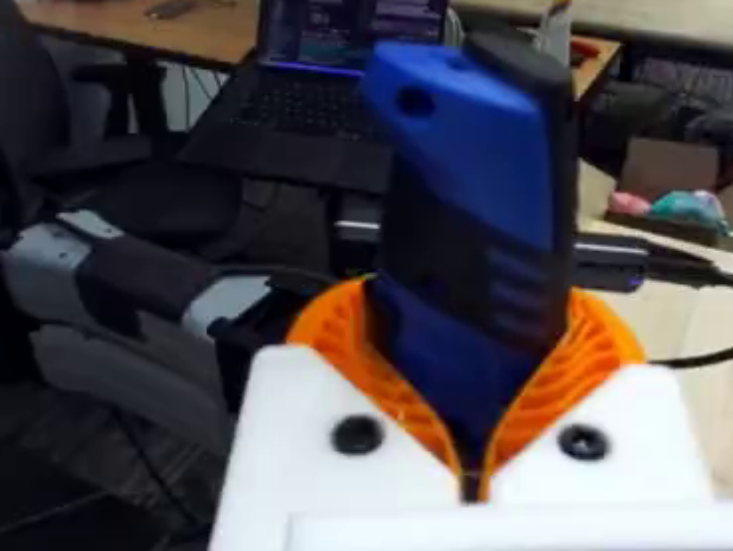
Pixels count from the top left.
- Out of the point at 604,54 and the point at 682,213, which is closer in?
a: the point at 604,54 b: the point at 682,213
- b
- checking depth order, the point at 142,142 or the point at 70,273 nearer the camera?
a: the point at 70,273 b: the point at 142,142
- a
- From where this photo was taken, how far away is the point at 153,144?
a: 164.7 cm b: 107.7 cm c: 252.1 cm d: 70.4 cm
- a
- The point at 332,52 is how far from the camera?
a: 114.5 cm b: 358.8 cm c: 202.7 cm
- a
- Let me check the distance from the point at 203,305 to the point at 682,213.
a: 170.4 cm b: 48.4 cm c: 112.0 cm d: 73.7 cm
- d
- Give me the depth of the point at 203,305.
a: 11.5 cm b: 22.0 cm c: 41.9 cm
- c
